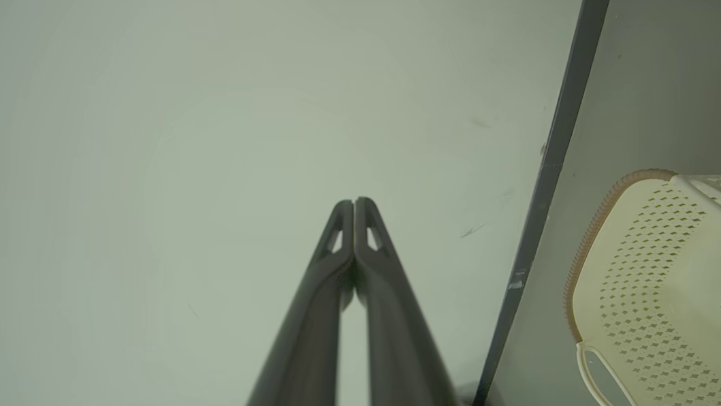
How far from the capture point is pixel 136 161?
18.69 inches

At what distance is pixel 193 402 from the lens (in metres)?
0.86

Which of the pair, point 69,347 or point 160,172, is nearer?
point 160,172

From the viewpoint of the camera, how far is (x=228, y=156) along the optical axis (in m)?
0.51

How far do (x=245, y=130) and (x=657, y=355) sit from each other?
2.102 ft

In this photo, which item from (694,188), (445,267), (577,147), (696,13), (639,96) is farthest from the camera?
(445,267)

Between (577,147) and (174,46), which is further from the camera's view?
(577,147)

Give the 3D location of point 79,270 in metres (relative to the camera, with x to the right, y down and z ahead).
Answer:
(-0.492, 0.119, 0.549)

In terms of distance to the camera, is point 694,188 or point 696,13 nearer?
point 694,188

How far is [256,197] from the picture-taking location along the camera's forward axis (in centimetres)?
55.9

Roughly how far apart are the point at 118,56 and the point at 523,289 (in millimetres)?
943

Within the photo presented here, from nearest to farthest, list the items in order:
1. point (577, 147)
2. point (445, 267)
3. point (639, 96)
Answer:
point (639, 96) → point (577, 147) → point (445, 267)

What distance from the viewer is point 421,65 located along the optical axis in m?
0.51

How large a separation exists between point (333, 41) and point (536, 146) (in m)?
0.41

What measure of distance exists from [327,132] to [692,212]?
476 mm

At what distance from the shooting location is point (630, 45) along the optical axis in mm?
487

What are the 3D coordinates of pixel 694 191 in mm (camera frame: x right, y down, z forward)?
(286, -10, 294)

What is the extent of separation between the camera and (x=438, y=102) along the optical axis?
55.2 cm

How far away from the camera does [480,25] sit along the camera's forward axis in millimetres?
493

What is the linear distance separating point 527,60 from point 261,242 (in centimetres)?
54.2

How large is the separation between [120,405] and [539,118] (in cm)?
115.0

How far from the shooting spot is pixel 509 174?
663mm

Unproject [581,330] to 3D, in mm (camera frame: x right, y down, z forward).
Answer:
(305, 177, 482)
